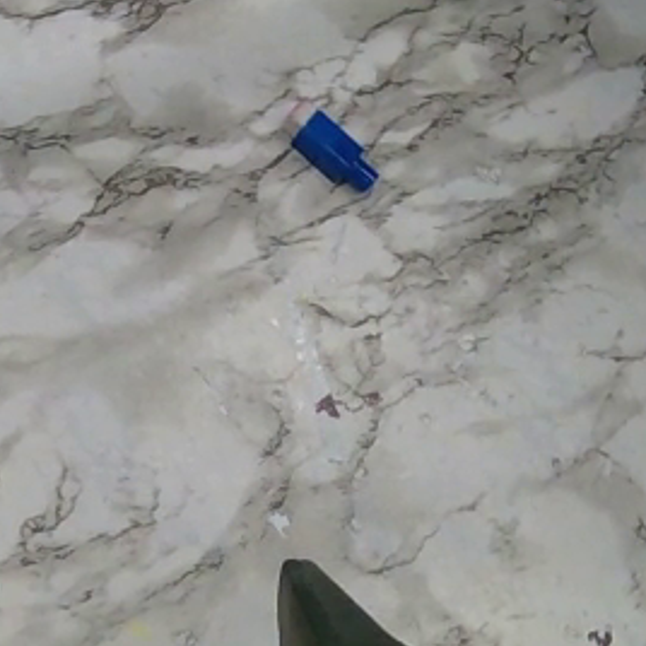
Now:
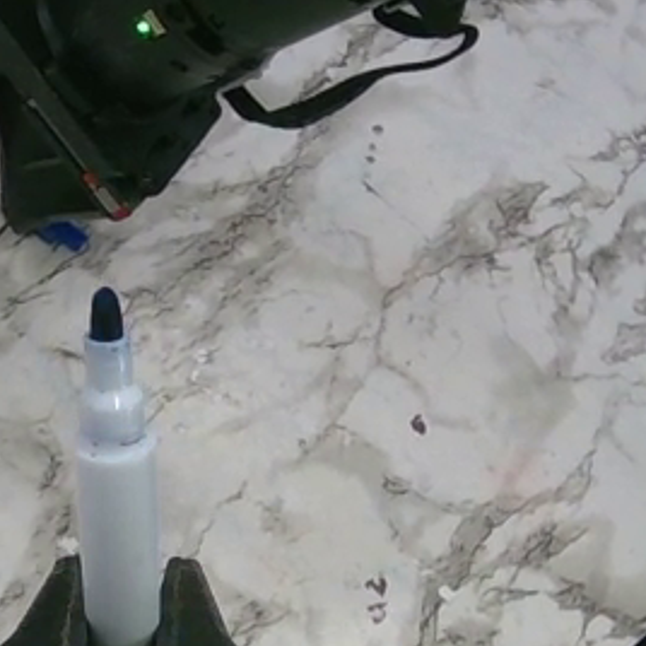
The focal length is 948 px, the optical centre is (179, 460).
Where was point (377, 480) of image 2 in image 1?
[630, 522]
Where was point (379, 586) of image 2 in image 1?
[603, 641]
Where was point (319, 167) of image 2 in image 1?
out of view
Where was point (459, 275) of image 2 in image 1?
out of view
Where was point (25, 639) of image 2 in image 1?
on the gripper
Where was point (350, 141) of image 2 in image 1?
out of view
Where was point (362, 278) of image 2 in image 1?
out of view
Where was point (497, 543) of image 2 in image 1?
out of view
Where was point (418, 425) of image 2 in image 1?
out of view
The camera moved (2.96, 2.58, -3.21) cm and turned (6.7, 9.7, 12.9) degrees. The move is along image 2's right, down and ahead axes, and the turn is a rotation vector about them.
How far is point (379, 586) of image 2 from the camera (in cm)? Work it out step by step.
Same point in image 1: (603, 641)
Lens distortion: small
Without the rotation = (603, 641) rotated by (-6.7, -9.7, -12.9) degrees = (471, 664)
Disparity in x = 471 - 379 = 92 px
Pixels from centre = 471 - 179 = 292 px
Depth = (focal length * move right - pixels from centre * move ahead) / disparity = (948 * 2.96 - 292 * (-3.21)) / 92 = (2806.08 - (-937.32)) / 92 = 3743.4 / 92 = 40.7 cm
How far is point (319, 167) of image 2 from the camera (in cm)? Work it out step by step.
Same point in image 1: out of view, so can't triangulate
Estimated depth ~ 45.4 cm
